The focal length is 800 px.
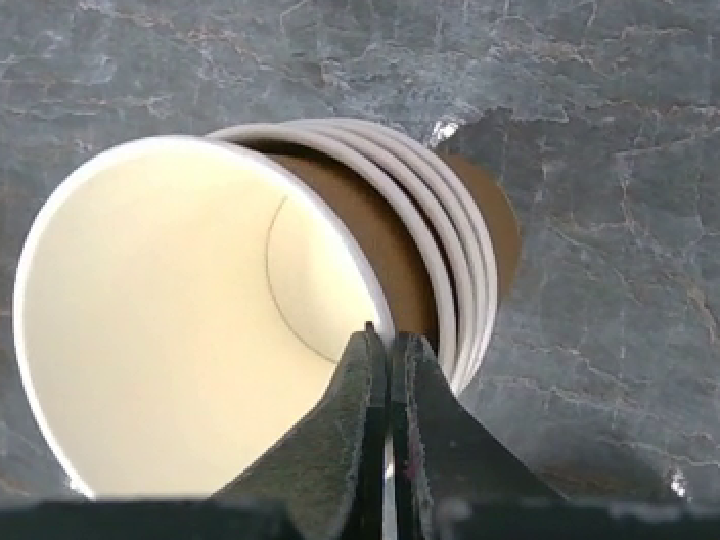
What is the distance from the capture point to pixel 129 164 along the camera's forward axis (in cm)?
16.0

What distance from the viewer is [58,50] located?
0.361 m

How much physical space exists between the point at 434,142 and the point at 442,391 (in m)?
0.197

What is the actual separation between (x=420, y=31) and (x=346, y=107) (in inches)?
1.61

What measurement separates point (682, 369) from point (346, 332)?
13.0 cm

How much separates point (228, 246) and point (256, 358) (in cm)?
3.1

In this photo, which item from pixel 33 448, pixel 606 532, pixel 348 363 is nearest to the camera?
pixel 606 532

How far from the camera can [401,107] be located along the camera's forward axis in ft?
0.986

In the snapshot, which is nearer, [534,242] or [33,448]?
[534,242]

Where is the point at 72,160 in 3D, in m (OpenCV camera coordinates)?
(-0.130, -0.050, 0.367)

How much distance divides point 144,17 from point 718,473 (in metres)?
0.289

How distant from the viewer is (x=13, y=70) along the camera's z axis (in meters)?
0.373

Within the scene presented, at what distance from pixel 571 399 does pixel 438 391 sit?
7.74 inches

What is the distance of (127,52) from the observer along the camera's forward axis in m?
0.346

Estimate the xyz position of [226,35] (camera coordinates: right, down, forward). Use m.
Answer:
(-0.054, -0.096, 0.325)

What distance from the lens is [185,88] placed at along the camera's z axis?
337 mm

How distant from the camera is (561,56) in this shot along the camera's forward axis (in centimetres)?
27.4

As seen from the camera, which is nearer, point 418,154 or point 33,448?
point 418,154

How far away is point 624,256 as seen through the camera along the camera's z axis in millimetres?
277

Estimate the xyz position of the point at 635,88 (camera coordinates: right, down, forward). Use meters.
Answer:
(0.094, -0.062, 0.266)

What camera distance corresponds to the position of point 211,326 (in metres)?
0.209

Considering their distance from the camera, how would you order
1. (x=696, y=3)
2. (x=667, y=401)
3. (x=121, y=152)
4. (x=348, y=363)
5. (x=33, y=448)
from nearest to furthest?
(x=348, y=363) → (x=121, y=152) → (x=696, y=3) → (x=667, y=401) → (x=33, y=448)

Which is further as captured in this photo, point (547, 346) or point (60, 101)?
point (60, 101)
